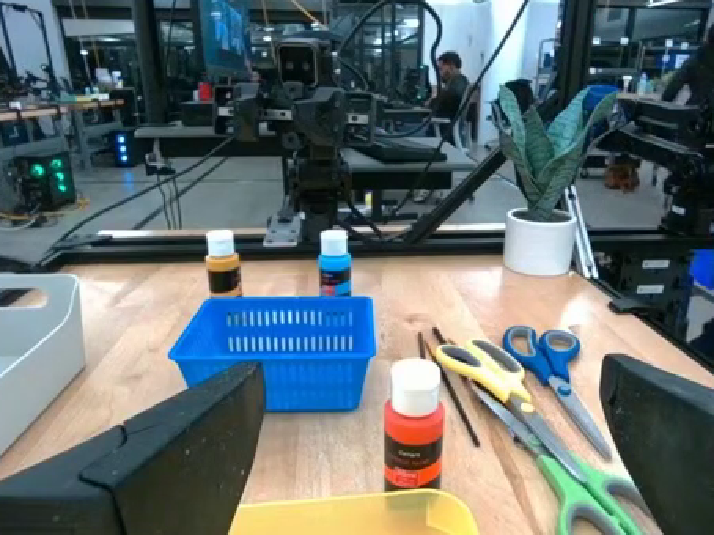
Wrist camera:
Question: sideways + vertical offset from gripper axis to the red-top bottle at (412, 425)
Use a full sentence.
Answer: To center the red-top bottle at (412, 425) on the tool axis, the gripper moves 0.005 m right and 0.107 m down.

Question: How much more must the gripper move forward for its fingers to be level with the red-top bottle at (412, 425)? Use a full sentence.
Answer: The approach-axis offset between the TCP and the red-top bottle at (412, 425) is 0.132 m.

